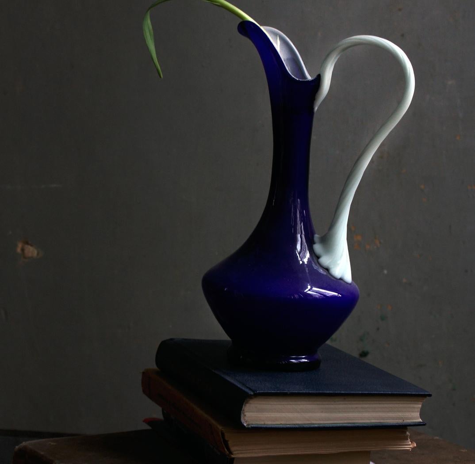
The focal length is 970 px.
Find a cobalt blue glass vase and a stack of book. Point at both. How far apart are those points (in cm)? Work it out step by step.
Cobalt blue glass vase: at (285, 239), depth ≈ 75.2 cm
Stack of book: at (280, 407), depth ≈ 69.3 cm
Gap in the image plane ≈ 12.0 cm
Depth gap = 75.2 - 69.3 = 5.9 cm
Distance = √(gap in the image plane² + depth gap²) = √(12.0² + 5.9²) = 13.4 cm
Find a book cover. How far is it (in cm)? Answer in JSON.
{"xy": [252, 384], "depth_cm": 69.8}
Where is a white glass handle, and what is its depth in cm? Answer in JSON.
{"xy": [338, 225], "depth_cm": 75.9}
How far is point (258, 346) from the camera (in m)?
0.748
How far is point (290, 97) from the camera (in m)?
0.759
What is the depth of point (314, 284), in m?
0.732
